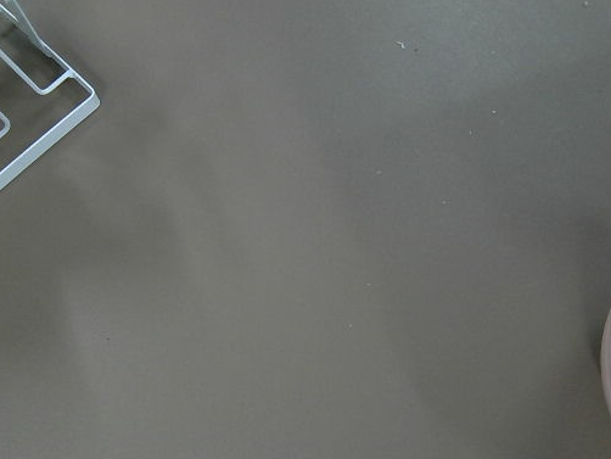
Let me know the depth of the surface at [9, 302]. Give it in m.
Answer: 0.356 meters
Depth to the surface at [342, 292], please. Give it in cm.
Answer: 37.4 centimeters
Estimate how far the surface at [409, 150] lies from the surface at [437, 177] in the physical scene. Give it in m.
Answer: 0.027 meters
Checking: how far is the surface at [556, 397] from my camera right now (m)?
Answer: 0.364 meters
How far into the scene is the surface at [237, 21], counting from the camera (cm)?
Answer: 43.0 centimeters
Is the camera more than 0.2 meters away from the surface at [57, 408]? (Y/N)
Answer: Y
